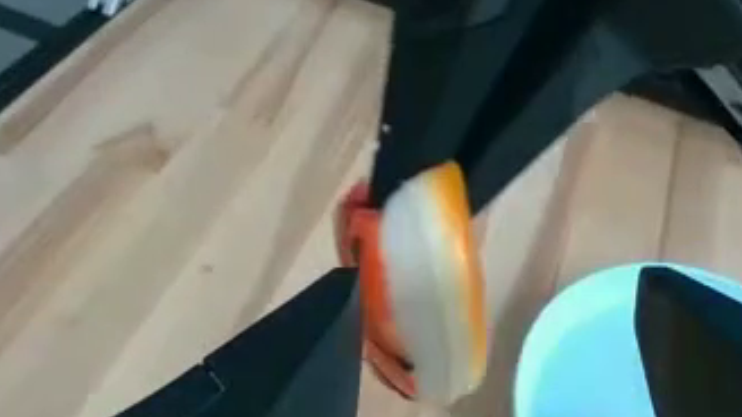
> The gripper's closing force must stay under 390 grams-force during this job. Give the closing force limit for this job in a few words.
390 grams-force
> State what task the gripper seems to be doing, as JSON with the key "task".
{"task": "handling a small orange and white object, possibly to place it in the light-blue dish"}
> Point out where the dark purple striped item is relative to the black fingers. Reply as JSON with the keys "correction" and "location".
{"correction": "the striped item is not dark purple; it is orange, white and yellow", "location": "by the tips of the black fingers, near the middle of the view"}
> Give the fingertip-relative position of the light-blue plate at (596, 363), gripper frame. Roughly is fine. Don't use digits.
Sixty-three millimetres to the right, one hundred fifty-five millimetres down and two hundred sixteen millimetres forward
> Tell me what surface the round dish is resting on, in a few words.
On the wooden tabletop
